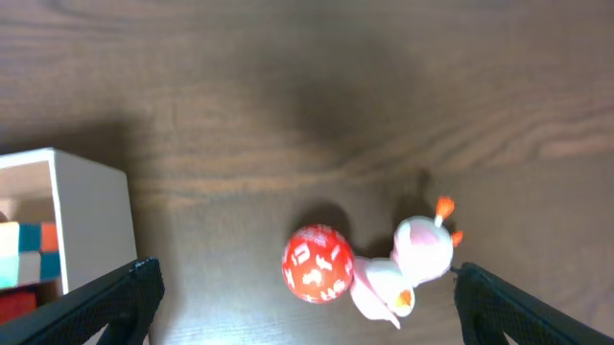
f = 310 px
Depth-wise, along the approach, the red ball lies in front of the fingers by 12.7 centimeters.
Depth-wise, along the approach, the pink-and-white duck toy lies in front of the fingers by 13.4 centimeters.
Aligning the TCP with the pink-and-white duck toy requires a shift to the right.
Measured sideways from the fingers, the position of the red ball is 1.1 centimeters right.
